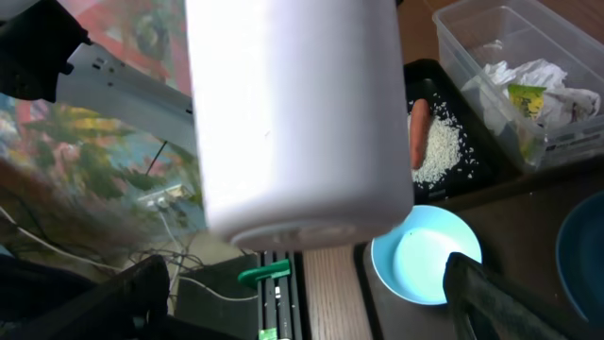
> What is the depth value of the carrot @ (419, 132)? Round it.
It's roughly 48 centimetres from the lens.
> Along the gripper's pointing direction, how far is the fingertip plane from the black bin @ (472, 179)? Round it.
About 32 centimetres along the axis.
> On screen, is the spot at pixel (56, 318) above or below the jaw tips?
The spot at pixel (56, 318) appears below the jaw tips in the picture.
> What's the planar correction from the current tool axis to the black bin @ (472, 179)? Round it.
Go 24 centimetres right and 12 centimetres down.
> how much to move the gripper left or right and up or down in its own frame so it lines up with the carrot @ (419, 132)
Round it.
Go 19 centimetres right and 8 centimetres down.
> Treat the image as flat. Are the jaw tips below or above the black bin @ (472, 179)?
In the image, the jaw tips are below the black bin @ (472, 179).
